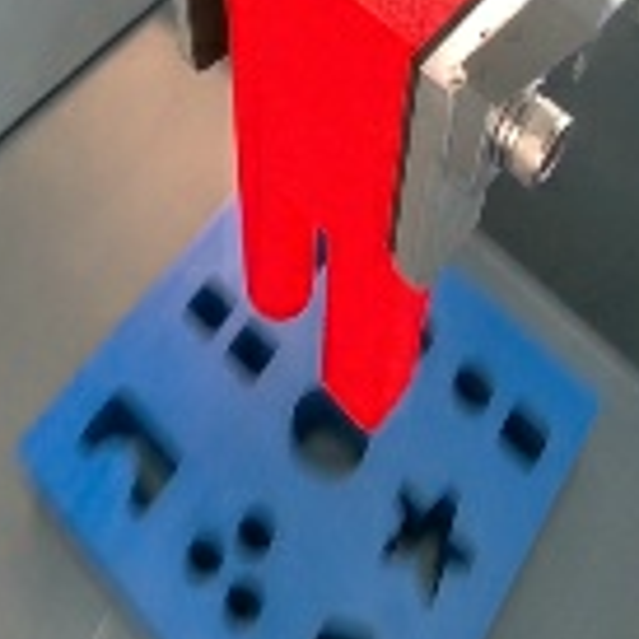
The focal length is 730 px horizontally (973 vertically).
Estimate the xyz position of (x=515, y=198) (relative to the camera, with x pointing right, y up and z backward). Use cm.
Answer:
(13.0, 6.1, -48.8)

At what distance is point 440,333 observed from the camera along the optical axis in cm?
42.3

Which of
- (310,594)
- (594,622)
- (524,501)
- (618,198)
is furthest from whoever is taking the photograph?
(618,198)

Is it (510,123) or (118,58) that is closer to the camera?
(510,123)

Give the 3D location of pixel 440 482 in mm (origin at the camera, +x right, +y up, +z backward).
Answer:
(63, -64, -389)

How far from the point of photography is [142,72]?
55.7 cm

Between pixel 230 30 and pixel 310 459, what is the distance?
0.311 metres

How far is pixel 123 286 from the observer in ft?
1.577

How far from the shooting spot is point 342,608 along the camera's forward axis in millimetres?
361

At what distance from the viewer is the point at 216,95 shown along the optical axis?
0.552 meters

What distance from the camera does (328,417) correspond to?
43.4cm

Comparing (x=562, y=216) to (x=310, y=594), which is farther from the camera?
(x=562, y=216)

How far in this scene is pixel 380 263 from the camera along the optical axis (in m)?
0.149

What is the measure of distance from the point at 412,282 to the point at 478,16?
41 millimetres

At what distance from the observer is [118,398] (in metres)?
0.401

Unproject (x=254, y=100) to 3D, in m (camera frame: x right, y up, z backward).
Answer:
(-0.014, 0.035, -0.151)

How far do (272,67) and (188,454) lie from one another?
269 millimetres

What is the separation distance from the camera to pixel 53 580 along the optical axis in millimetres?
405

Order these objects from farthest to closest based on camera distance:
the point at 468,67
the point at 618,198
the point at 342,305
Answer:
1. the point at 618,198
2. the point at 342,305
3. the point at 468,67

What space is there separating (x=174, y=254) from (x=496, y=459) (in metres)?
0.234

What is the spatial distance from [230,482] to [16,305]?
7.53 inches

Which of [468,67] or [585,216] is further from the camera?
[585,216]

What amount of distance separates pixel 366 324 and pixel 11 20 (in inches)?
18.02
